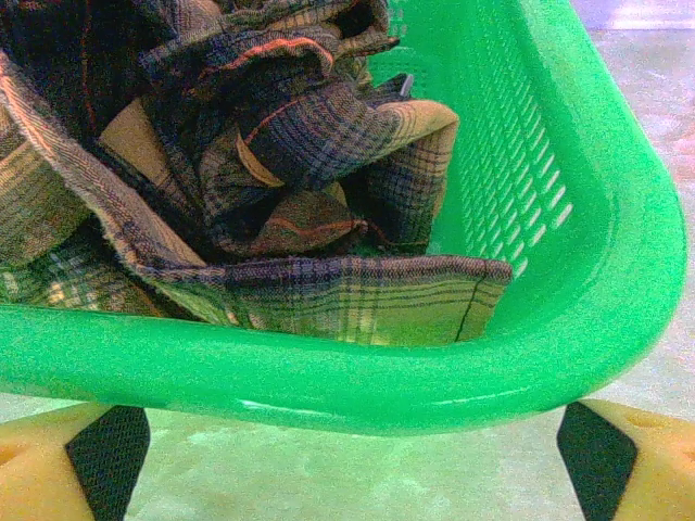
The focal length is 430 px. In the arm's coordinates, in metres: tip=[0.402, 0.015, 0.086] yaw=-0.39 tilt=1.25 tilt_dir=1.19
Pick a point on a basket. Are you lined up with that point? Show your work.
Basket: at (358, 407)
Spot straight below the gripper: (352, 393)
Offset right in the image ≈ 0.002 m
Offset up in the image ≈ -0.012 m
Image right, in the arm's axes = (cos(yaw), sin(yaw)) = (cos(-0.39), sin(-0.39)) = (0.925, -0.380)
Image up, in the arm's axes = (-sin(yaw), cos(yaw)) = (0.380, 0.925)
Move = offset right × image right + offset up × image up = 0.002 × (0.925, -0.380) + (-0.012) × (0.380, 0.925) = (-0.003, -0.012) m
Target = tip + move = (0.402, 0.015) + (-0.003, -0.012) = (0.399, 0.003) m
Length of the move = √((-0.003)² + (-0.012)²) = 0.012 m
Lined up (within 0.02 m)? 0.012 < 0.02, so yes
